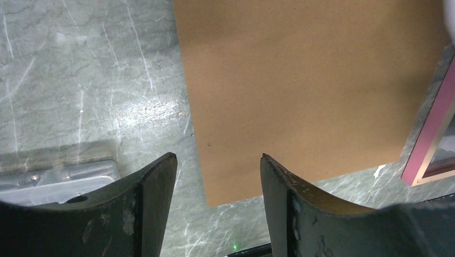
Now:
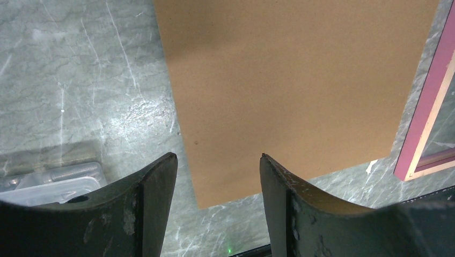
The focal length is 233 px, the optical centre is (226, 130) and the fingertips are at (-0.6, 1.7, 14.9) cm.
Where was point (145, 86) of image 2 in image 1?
[162, 88]
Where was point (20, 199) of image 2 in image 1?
[41, 196]
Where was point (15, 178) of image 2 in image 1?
[35, 173]
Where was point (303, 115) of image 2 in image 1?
[315, 120]
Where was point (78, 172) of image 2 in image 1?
[95, 169]
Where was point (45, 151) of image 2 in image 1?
[64, 149]
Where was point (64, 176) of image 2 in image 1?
[82, 173]
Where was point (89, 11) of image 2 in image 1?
[111, 15]
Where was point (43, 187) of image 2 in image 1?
[62, 184]
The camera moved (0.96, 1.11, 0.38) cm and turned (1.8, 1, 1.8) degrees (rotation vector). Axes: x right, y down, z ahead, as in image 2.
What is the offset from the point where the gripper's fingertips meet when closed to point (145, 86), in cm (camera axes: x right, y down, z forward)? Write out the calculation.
In image 1: (162, 88)
Lens distortion: small
Corrected for the turn = (162, 88) rotated by (-1.8, -1, -1.8) degrees = (157, 97)
Parallax in x = 157 − 145 = 12 px
Pixels from centre = 157 − 226 = -69 px
Depth = (focal length × move right − pixels from centre × move ahead) ÷ parallax = (233 × 0.96 − (-69) × 0.38) ÷ 12 = (223.68 − (-26.22)) ÷ 12 = 249.9 ÷ 12 = 20.8 cm
Right of the camera = (x − centre x) × depth ÷ focal length = (145 − 226) × 20.8 ÷ 233 = -7.2 cm
Down from the camera = (y − centre y) × depth ÷ focal length = (86 − 130) × 20.8 ÷ 233 = -3.9 cm
Offset = (right, down, depth) − fingertips = (-7.2, -3.9, 20.8) − (-0.6, 1.7, 14.9) = (-6.6, -5.6, 5.9) cm
Between the fingers? no
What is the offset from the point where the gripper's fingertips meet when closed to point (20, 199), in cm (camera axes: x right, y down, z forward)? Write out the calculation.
In image 1: (41, 196)
Lens distortion: small
Corrected for the turn = (41, 196) rotated by (-1.8, -1, -1.8) degrees = (35, 211)
Parallax in x = 35 − 20 = 15 px
Pixels from centre = 35 − 226 = -191 px
Depth = (focal length × move right − pixels from centre × move ahead) ÷ parallax = (233 × 0.96 − (-191) × 0.38) ÷ 15 = (223.68 − (-72.58)) ÷ 15 = 296.26 ÷ 15 = 19.8 cm
Right of the camera ≈ -17.8 cm
Down from the camera ≈ 6.1 cm
Offset = (right, down, depth) − fingertips = (-17.8, 6.1, 19.8) − (-0.6, 1.7, 14.9) = (-17.2, 4.4, 4.9) cm
Between the fingers? no
